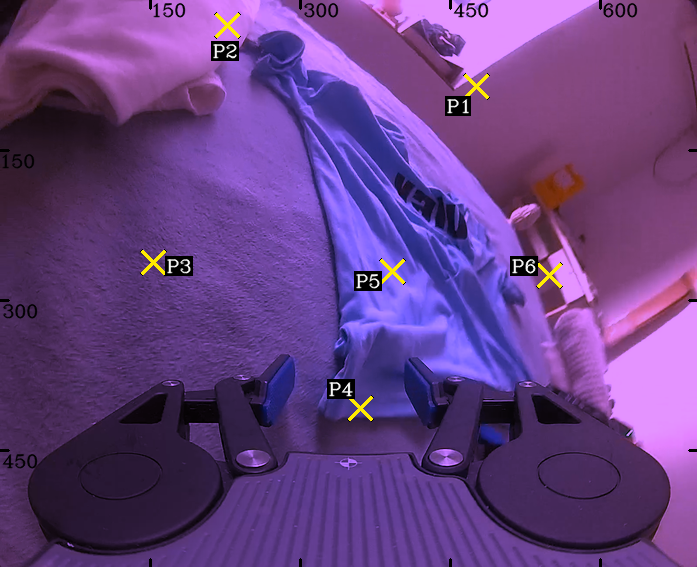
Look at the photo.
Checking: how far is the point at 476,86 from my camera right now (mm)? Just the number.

1207

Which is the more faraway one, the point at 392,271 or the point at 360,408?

point at 392,271

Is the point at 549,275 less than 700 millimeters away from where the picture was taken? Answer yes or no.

no

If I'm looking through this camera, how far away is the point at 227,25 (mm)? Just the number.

190

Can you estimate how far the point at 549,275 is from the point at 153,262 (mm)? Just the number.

1614

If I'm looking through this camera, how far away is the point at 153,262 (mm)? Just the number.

128

